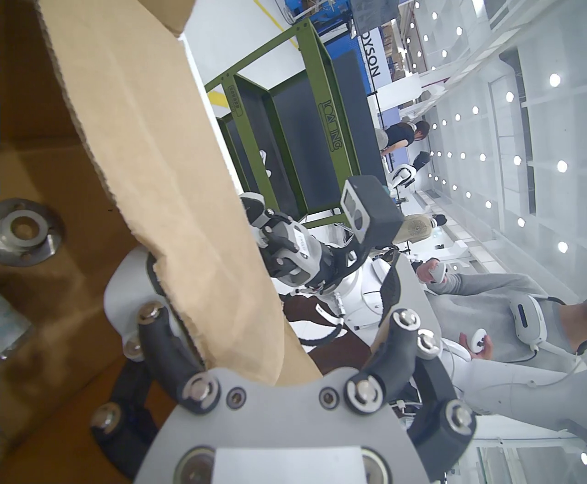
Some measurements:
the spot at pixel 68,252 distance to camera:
20 centimetres
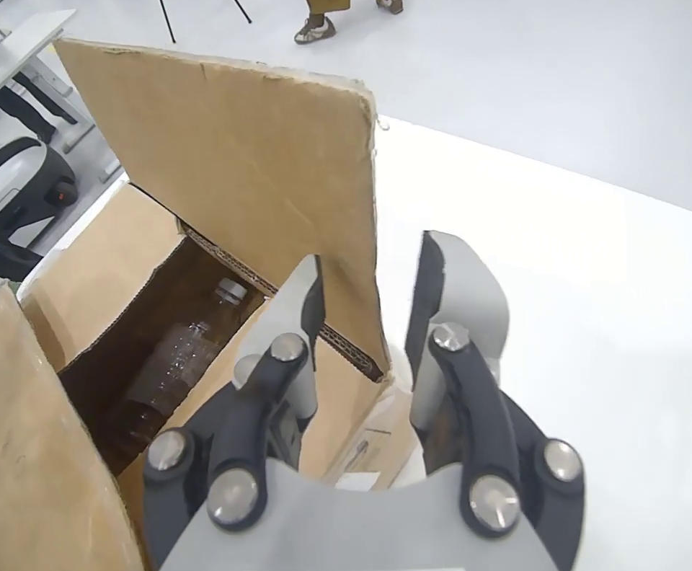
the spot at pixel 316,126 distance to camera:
9 centimetres
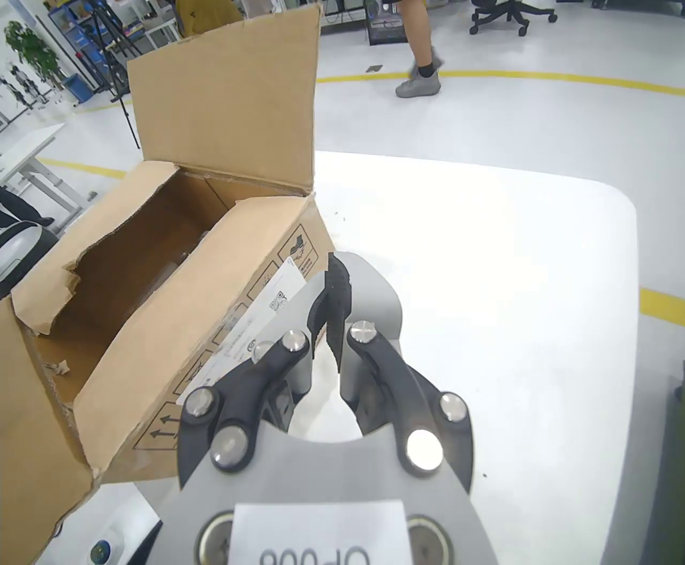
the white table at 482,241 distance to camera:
32 centimetres
